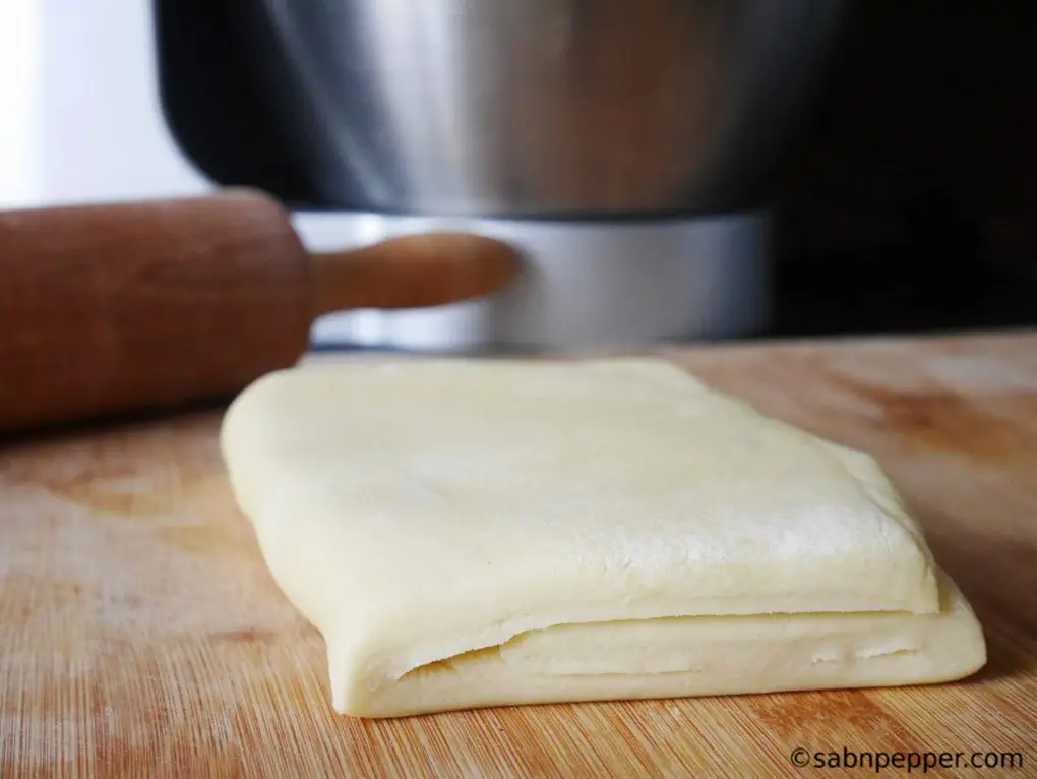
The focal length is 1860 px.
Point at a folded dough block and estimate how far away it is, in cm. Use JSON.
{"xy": [578, 540], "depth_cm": 39.7}
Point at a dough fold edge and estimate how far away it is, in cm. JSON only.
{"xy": [680, 646], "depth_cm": 39.6}
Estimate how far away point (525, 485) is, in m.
0.431
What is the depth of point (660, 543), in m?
0.397
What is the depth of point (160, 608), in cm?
44.3
